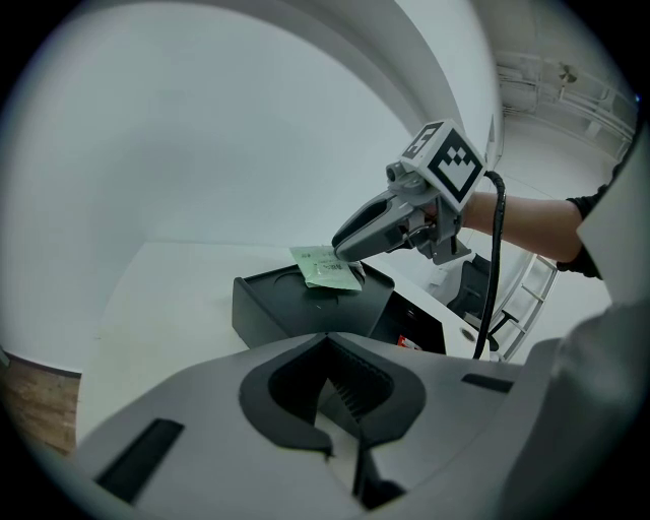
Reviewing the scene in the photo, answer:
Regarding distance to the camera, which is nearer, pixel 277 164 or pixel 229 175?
pixel 229 175

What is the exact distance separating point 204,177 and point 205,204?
61 mm

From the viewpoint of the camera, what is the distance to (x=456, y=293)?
1.474 metres

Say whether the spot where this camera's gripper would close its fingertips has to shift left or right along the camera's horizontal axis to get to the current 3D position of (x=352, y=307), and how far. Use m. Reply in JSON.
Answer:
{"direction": "right", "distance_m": 0.028}

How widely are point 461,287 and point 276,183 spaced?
1.857 meters

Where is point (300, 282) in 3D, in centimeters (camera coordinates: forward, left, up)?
(20.2, 3.3, -3.1)

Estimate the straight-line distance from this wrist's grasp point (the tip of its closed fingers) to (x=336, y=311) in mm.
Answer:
65

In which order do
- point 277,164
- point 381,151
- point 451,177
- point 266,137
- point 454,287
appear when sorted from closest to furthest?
1. point 451,177
2. point 266,137
3. point 277,164
4. point 381,151
5. point 454,287

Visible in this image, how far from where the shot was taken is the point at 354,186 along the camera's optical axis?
19.06 inches

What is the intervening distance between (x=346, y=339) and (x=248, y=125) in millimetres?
416

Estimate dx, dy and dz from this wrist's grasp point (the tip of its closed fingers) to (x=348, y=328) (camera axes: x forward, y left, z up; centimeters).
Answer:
(4.4, -1.8, -2.1)

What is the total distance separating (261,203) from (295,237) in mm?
145

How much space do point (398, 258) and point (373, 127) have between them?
2.438 ft

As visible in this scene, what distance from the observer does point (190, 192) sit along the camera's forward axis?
0.829 feet

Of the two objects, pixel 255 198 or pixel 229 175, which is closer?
pixel 229 175

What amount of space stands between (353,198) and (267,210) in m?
0.296

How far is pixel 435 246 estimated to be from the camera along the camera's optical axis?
0.161m

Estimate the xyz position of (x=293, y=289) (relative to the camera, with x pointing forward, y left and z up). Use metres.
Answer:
(0.183, 0.038, -0.037)

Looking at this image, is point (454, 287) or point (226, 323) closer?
point (226, 323)

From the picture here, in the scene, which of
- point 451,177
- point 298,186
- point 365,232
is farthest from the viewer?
point 298,186

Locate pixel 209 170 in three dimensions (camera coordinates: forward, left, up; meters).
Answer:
(0.255, 0.244, 0.191)

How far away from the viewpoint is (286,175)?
35.6cm

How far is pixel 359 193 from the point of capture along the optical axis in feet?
1.671

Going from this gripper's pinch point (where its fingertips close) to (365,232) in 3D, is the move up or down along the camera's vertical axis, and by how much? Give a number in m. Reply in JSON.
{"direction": "up", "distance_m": 0.083}

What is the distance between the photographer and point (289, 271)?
21.4cm

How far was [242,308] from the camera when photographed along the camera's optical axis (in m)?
0.151

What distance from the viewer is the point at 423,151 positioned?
10.5 cm
